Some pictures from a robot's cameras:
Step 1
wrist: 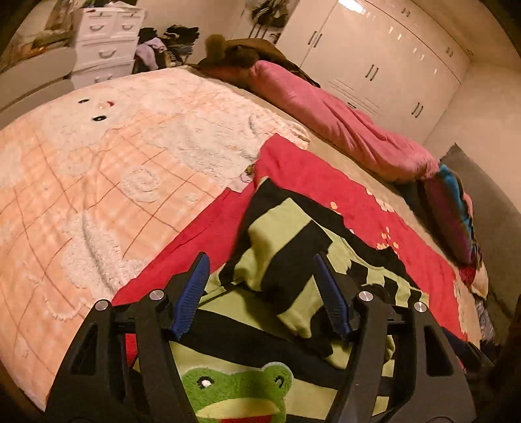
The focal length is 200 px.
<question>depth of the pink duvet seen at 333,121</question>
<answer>It's about 69 centimetres away.</answer>
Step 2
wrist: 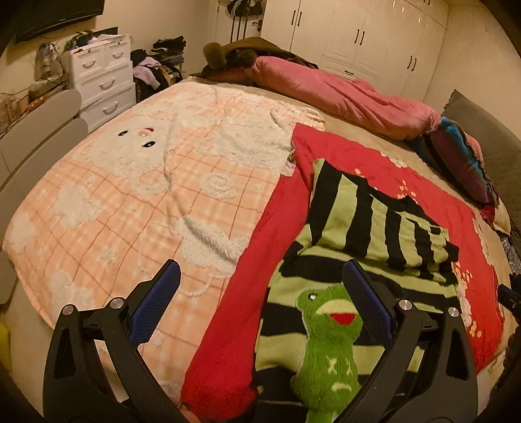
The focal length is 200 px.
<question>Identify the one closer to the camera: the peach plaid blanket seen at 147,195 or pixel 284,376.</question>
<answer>Closer: pixel 284,376</answer>
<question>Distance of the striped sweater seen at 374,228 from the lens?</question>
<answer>32 centimetres.</answer>
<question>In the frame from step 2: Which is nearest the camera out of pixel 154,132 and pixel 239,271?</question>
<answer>pixel 239,271</answer>
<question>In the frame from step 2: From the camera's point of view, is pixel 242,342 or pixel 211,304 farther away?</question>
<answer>Pixel 211,304 sits farther back.</answer>
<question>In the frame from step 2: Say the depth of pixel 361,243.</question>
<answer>That's 29 centimetres.</answer>
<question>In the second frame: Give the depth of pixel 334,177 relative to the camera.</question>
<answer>The depth is 35 centimetres.</answer>
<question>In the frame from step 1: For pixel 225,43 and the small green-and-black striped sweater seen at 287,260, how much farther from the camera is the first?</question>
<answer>It's 49 centimetres deeper.</answer>
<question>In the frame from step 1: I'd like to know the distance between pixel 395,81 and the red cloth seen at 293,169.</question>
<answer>Roughly 257 centimetres.</answer>
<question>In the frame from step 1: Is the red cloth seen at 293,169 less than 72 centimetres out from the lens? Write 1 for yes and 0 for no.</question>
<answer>1</answer>
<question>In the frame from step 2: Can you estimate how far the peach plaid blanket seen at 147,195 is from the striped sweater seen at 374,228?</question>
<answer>About 41 centimetres apart.</answer>
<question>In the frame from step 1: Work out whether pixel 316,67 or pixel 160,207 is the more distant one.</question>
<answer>Pixel 316,67, it's more distant.</answer>
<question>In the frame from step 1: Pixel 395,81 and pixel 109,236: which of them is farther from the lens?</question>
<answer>I'd go with pixel 395,81.</answer>
